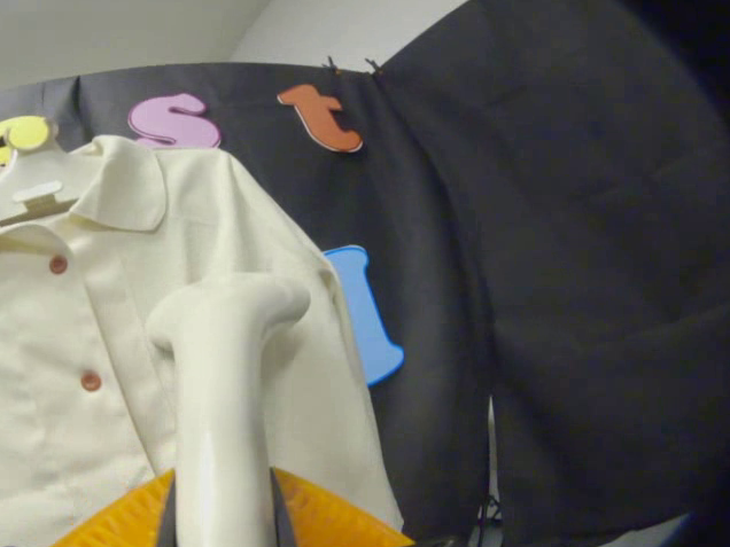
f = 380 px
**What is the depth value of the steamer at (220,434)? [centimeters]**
10.9 cm

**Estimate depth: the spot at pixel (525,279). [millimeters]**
868 mm

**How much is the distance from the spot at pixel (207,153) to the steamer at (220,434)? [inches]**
13.4 in

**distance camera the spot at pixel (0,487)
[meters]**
0.113 m

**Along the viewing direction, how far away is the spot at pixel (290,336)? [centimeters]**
28.1 cm

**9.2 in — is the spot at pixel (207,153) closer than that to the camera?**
no

